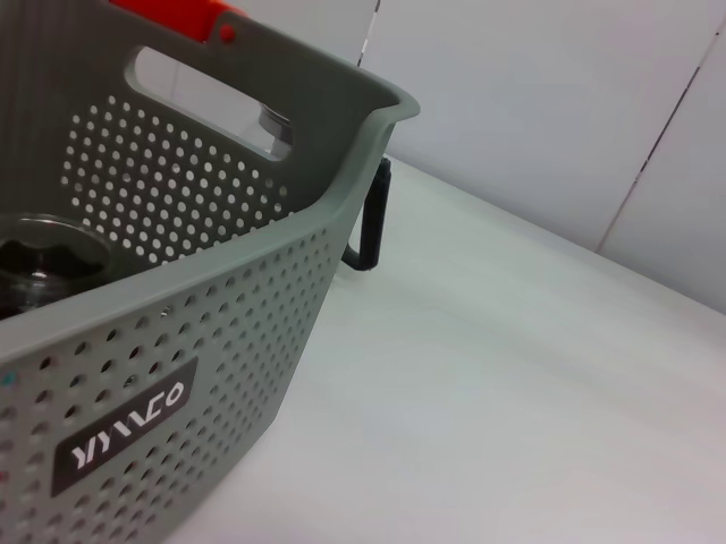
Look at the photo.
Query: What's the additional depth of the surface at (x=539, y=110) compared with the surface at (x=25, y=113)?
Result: 18.4 in
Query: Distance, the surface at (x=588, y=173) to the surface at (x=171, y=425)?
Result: 29.8 in
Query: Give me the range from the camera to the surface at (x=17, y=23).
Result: 15.1 in
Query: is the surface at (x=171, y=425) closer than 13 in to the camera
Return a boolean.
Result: true
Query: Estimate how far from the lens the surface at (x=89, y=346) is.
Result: 6.8 in
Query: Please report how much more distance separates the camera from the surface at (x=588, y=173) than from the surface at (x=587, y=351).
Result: 10.7 in
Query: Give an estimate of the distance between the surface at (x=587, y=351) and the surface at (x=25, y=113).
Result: 18.5 in
